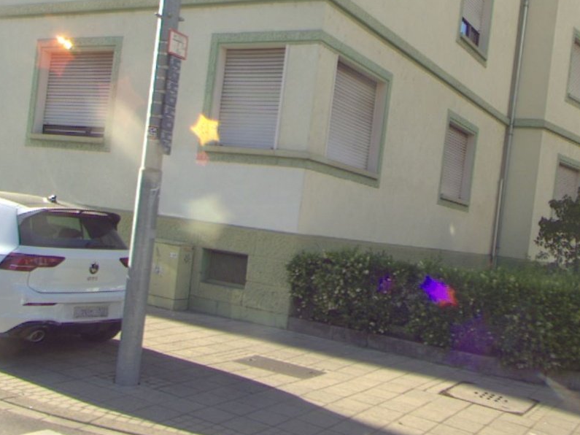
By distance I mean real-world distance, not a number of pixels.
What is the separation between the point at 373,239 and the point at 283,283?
268 centimetres

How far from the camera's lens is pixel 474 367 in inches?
329

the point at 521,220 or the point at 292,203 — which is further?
the point at 521,220

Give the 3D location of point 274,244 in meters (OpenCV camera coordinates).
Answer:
(-0.21, 0.37, 9.87)

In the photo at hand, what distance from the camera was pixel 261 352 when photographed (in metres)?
8.31

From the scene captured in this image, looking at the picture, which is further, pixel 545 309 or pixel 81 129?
pixel 81 129

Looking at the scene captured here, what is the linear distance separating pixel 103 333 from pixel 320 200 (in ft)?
14.1

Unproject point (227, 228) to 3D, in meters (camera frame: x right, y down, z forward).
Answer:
(-0.90, 0.15, 10.38)

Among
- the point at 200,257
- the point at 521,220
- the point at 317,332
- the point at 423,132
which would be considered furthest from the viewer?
the point at 521,220

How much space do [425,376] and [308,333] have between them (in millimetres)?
2032

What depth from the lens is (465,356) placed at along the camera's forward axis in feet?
27.8

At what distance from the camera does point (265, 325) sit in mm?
9849

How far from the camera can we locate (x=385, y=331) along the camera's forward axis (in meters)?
8.95

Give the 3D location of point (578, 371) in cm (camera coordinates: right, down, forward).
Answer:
(323, 166, 804)

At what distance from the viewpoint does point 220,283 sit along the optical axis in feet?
34.5

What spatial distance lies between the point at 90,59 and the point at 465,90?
7478 millimetres

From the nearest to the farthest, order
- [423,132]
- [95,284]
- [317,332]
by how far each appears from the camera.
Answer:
[95,284]
[317,332]
[423,132]

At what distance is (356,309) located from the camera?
359 inches

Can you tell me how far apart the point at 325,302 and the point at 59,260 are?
3855 millimetres

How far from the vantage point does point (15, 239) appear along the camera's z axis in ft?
21.1

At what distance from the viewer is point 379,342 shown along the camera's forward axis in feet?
29.4

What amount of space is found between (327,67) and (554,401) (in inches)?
201
